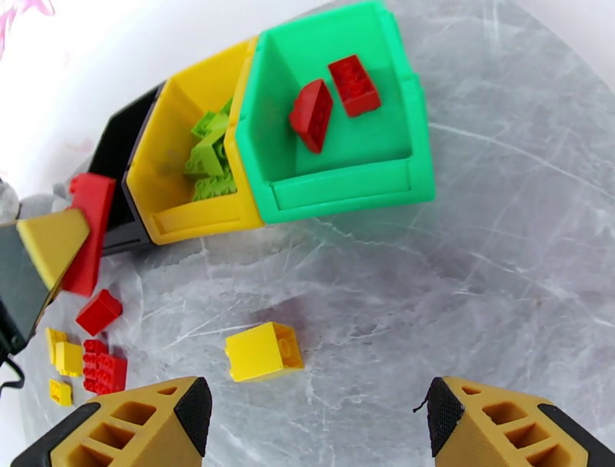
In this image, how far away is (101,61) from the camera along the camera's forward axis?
1.195 ft

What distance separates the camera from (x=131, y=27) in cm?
33.5

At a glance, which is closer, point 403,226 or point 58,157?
point 403,226

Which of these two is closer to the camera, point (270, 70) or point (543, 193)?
point (543, 193)

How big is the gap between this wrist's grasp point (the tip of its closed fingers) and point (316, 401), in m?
0.125

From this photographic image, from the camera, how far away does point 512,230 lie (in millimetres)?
189

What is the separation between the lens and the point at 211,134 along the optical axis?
0.263 metres

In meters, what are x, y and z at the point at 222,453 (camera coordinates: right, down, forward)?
(-0.074, 0.173, 0.204)

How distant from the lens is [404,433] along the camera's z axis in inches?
6.64

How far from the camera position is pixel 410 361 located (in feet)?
0.611

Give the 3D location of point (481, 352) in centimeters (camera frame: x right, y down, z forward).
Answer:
(10.2, 7.2, 17.1)

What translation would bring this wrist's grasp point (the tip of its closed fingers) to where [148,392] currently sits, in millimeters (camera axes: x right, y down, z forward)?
(-50, -4, -16)

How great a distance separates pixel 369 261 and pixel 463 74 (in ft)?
0.652

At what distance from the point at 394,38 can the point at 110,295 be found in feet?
1.191

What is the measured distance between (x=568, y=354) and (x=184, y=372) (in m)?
0.296

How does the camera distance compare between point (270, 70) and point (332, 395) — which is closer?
point (332, 395)

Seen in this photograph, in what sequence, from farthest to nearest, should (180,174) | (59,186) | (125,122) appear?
(59,186) → (125,122) → (180,174)

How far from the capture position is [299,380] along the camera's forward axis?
0.683 ft

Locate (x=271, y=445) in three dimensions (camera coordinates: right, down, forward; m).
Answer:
(-0.032, 0.151, 0.195)

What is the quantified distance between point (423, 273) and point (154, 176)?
0.791ft

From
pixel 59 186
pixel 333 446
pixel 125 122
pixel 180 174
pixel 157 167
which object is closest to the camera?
pixel 333 446

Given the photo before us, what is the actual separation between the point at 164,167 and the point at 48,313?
39.3 cm

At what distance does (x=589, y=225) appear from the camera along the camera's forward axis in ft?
0.538

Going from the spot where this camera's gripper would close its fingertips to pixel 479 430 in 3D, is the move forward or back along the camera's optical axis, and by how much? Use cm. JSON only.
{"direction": "back", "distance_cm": 3.2}

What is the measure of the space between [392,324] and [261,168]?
0.133 metres

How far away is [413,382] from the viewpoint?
0.591 feet

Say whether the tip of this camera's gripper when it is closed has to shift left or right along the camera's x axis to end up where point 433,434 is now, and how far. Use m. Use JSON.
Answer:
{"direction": "right", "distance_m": 0.036}
